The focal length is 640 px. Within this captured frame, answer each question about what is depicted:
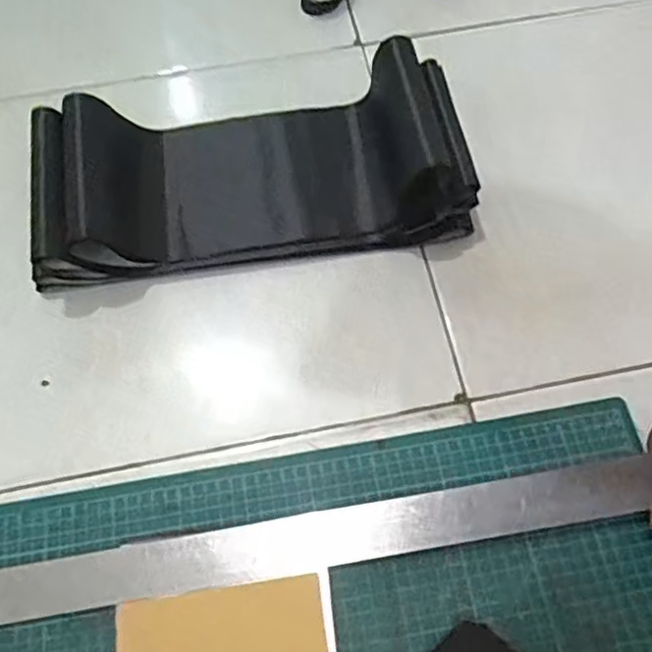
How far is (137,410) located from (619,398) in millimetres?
389

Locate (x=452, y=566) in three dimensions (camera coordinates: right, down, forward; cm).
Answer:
(9.1, 17.4, 46.2)

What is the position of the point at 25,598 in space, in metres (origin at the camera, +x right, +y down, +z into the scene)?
(-0.212, 0.192, 0.451)

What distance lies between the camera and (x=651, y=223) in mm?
587

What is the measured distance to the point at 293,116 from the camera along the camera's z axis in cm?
60.9

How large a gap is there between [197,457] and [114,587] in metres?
0.11

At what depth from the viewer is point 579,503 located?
1.527ft

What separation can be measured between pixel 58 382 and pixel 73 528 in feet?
0.39

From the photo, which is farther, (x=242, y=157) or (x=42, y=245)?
(x=242, y=157)

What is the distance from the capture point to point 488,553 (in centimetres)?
46.6

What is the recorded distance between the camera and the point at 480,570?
46.2cm

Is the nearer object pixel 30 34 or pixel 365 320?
pixel 365 320

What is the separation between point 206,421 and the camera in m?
0.52

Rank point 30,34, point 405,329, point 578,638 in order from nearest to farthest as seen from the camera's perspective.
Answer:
point 578,638, point 405,329, point 30,34

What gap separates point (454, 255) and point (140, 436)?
1.012ft

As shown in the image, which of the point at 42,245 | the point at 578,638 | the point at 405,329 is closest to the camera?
the point at 578,638

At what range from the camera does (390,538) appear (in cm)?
46.2

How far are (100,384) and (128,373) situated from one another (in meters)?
0.02

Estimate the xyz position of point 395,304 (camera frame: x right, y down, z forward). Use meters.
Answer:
(0.060, -0.018, 0.557)

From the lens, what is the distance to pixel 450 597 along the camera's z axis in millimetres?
456

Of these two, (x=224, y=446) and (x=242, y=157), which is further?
(x=242, y=157)

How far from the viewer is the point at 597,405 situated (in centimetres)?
51.3

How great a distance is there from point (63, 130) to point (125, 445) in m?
0.27
